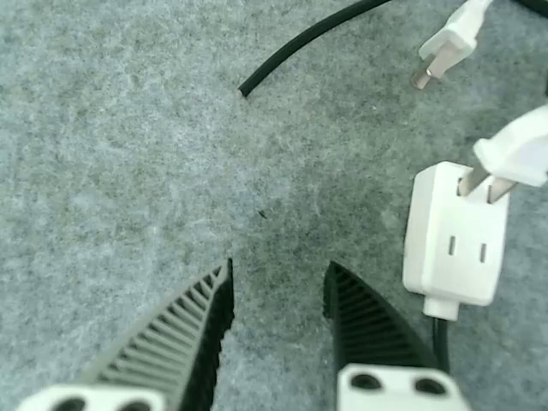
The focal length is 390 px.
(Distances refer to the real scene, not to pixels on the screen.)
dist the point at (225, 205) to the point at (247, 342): 4.8cm
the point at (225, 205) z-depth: 13.9cm
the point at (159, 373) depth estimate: 7.7cm
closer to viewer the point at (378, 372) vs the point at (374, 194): The point at (378, 372)
